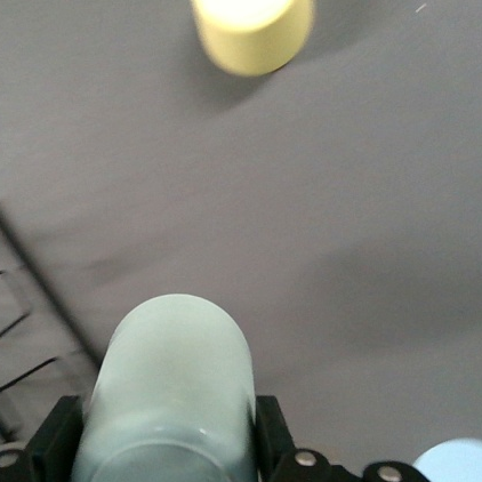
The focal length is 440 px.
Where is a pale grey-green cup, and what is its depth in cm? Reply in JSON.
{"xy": [166, 464], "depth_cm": 12.4}
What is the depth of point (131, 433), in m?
0.126
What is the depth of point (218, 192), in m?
0.334
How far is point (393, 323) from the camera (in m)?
0.336
